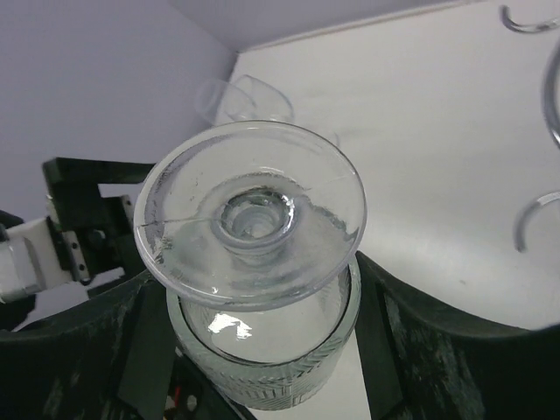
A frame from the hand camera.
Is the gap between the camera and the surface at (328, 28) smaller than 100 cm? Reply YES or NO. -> YES.
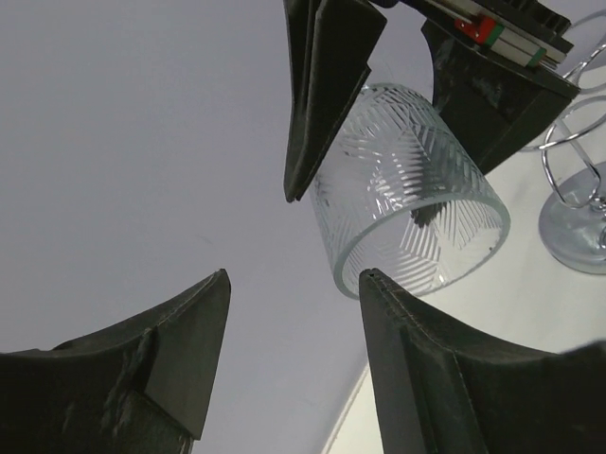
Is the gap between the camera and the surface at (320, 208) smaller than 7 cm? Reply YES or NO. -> NO.
